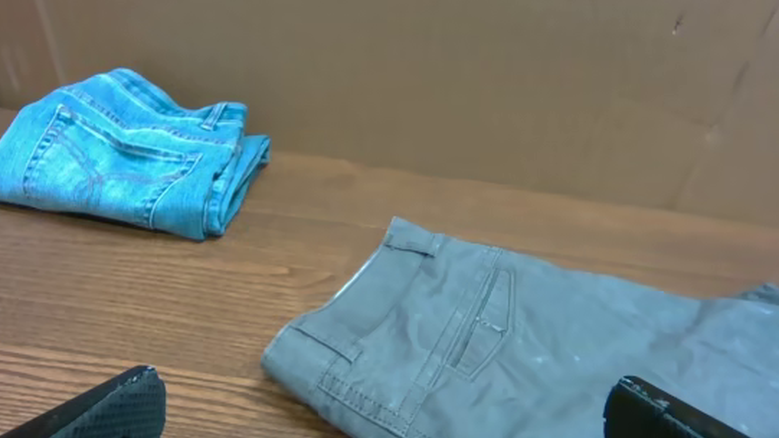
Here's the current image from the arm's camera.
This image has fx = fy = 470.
Input: After going 30 centimetres forward, am I still short of the light-blue garment @ 110,154? True or false?
Output: true
Input: What's the sideways correction so the jaws line up with the light-blue garment @ 110,154?
Output: 26.6 centimetres left
